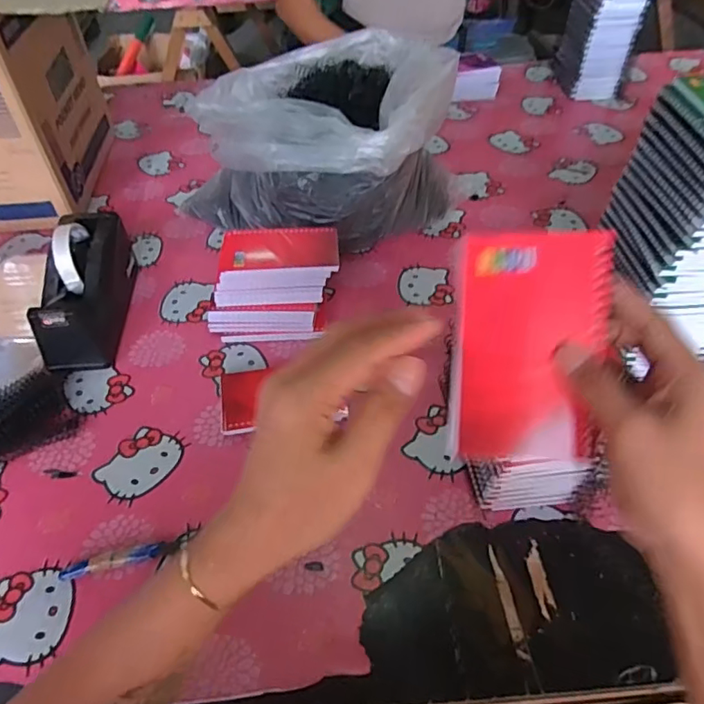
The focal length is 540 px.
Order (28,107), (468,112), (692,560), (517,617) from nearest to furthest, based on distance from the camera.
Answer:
(692,560), (517,617), (28,107), (468,112)

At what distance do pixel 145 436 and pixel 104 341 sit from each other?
14.2cm

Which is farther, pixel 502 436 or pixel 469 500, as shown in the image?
pixel 469 500

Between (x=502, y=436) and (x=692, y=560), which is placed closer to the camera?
(x=692, y=560)

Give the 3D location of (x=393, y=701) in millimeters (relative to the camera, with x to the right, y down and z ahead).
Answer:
(32, 276, 418)

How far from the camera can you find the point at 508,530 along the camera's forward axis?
509 mm

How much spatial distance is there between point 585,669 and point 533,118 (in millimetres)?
1007

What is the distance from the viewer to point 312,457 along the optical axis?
0.251m

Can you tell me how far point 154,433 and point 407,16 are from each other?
3.671ft

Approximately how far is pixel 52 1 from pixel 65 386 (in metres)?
0.465

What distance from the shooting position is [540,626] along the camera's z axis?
45.1 centimetres

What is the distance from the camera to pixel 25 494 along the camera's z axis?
535 millimetres

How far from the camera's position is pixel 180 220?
863mm

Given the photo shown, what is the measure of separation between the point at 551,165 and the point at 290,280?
57.8cm

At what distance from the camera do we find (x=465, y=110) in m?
1.138

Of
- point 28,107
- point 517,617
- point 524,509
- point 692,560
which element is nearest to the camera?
point 692,560

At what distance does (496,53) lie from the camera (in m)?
2.445

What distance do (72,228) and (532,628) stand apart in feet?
2.171

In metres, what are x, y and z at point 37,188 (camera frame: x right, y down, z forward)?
(-0.470, -0.243, 0.805)

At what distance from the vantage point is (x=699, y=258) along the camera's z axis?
0.492 metres

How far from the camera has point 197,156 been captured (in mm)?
1018

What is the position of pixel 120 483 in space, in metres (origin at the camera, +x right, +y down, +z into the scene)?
(-0.237, 0.134, 0.542)

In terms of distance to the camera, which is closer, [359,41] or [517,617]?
[517,617]
